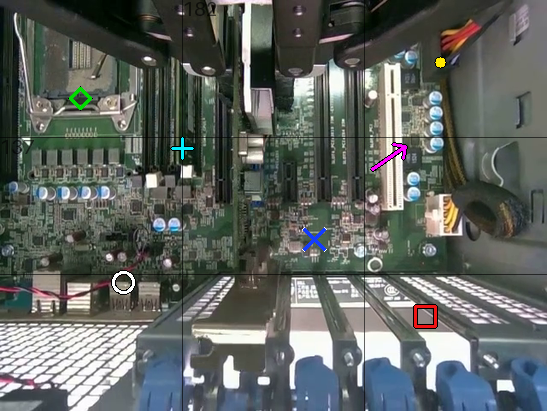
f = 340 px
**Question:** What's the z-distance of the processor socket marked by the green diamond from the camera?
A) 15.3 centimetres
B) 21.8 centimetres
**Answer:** B)

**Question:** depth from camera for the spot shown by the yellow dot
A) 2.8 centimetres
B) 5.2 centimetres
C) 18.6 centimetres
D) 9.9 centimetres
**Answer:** C)

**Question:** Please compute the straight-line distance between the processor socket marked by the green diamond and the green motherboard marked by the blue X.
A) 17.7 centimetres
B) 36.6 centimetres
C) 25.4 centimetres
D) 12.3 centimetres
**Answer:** A)

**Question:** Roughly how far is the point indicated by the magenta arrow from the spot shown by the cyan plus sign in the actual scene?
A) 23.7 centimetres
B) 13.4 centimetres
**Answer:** B)

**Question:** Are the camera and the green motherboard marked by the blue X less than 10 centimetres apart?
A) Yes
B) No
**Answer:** B)

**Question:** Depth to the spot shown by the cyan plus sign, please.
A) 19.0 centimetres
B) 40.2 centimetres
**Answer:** A)

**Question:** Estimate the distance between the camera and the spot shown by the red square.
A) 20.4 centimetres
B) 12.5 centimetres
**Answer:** B)

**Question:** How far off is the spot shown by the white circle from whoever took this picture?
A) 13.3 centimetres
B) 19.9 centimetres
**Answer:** B)

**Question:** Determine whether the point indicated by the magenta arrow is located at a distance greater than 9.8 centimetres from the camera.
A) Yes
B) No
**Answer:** A)

